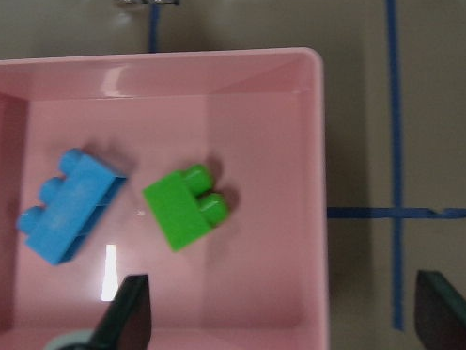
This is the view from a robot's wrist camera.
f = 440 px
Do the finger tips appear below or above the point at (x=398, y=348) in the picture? In the picture, the finger tips are above the point at (x=398, y=348).
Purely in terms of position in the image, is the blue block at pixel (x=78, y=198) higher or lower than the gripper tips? In the image, the blue block at pixel (x=78, y=198) appears higher than the gripper tips.
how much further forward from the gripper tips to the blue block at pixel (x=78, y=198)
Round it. 23 centimeters from the fingertips.
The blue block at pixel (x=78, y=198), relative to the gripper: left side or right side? Confirmed: left.
